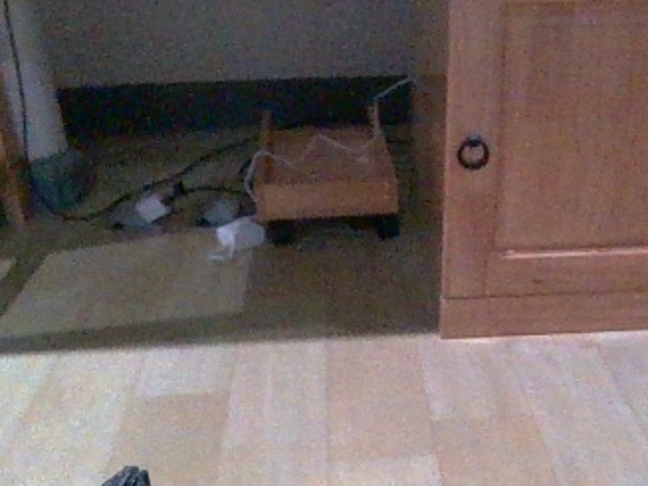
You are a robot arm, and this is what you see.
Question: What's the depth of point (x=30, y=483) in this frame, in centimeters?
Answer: 91.6 cm

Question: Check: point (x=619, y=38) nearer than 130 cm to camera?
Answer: yes

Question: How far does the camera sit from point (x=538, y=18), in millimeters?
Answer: 940 mm

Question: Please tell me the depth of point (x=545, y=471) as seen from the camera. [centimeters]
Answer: 86.2 cm

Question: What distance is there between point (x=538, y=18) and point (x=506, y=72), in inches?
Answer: 2.8 in

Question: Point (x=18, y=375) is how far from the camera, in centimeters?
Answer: 112.3 cm

